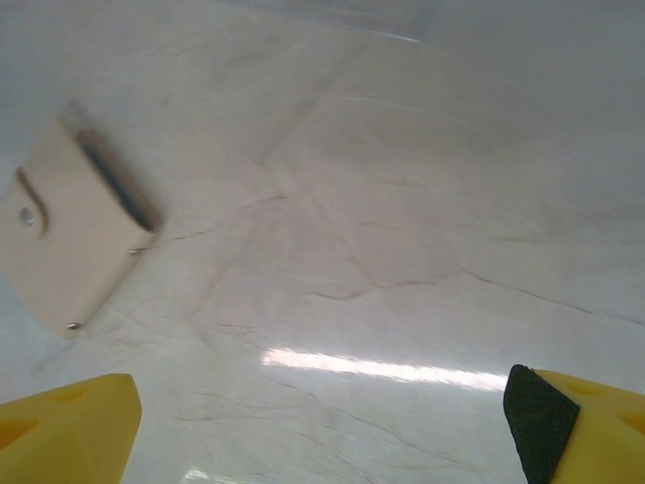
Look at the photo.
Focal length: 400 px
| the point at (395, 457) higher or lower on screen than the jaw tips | lower |
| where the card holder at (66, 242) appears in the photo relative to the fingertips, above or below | above |
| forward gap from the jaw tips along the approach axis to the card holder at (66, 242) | 5 inches |
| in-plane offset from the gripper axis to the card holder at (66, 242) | left 6 inches, down 1 inch |
